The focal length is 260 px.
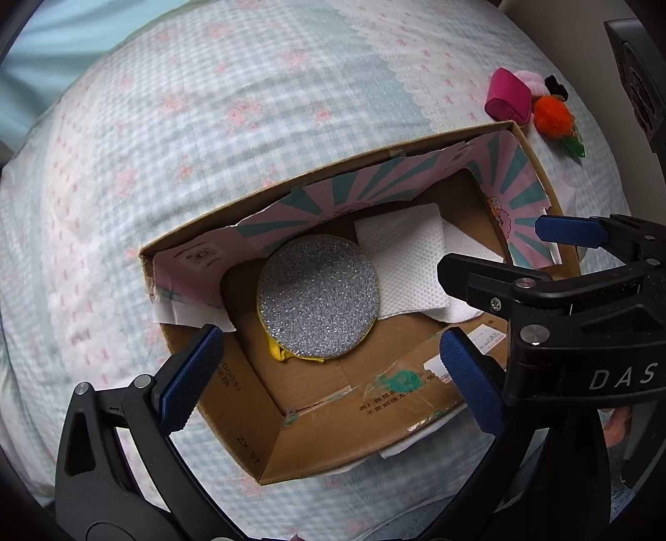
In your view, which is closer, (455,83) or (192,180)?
(192,180)

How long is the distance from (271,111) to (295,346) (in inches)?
9.56

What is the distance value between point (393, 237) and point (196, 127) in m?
0.251

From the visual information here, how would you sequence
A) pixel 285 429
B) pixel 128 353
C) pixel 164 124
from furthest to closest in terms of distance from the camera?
pixel 164 124, pixel 128 353, pixel 285 429

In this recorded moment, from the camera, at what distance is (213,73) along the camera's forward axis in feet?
0.814

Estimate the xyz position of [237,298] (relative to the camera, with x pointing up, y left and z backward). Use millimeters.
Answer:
(-39, 86, -215)

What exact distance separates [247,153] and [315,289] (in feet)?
0.508

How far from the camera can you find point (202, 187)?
9.18 inches

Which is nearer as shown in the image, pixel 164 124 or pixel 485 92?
pixel 164 124

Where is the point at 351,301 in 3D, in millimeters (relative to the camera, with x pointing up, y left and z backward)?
(-40, -15, -219)

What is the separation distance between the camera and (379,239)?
0.236 metres

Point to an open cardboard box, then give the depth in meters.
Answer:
(316, 437), 0.153 meters

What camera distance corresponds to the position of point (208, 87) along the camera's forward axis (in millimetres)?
245

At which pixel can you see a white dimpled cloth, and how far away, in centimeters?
(410, 266), 23.1 centimeters

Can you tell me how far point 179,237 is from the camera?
0.442ft

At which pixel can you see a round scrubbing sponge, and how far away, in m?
[319,298], 0.215 m

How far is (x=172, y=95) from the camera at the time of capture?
240 mm

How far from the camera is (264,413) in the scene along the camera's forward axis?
17.5 cm

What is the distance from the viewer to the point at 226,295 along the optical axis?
21.4cm

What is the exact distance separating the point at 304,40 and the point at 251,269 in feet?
1.039
